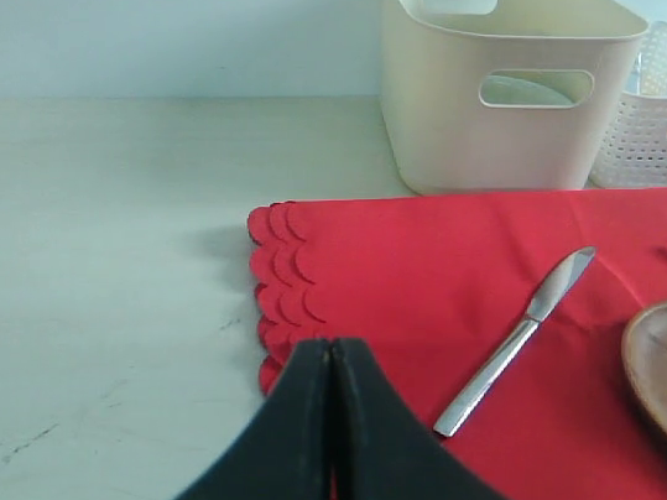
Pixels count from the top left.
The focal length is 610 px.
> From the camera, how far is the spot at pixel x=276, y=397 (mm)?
92
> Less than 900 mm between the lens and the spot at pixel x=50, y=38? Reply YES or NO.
YES
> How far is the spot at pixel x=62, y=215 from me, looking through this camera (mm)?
449
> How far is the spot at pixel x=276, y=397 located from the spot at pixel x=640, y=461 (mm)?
272
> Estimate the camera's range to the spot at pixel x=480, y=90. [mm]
441
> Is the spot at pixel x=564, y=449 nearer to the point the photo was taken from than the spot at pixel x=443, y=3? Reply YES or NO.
YES
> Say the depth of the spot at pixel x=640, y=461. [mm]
301
